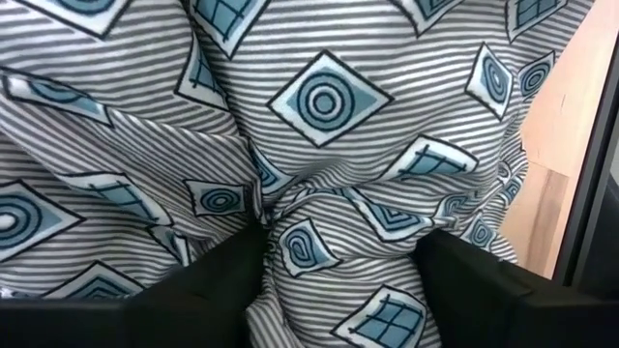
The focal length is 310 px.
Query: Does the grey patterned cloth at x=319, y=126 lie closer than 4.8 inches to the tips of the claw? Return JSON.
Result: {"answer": true}
